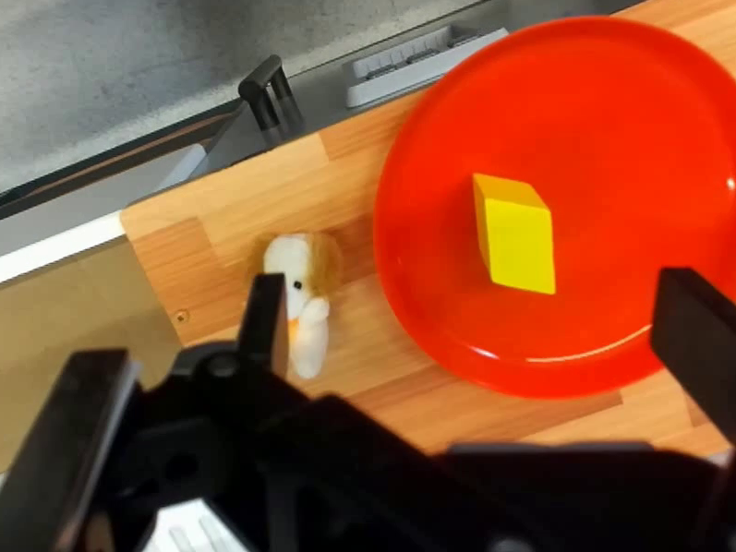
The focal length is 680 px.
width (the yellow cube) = 3.2cm
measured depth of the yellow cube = 27.7cm
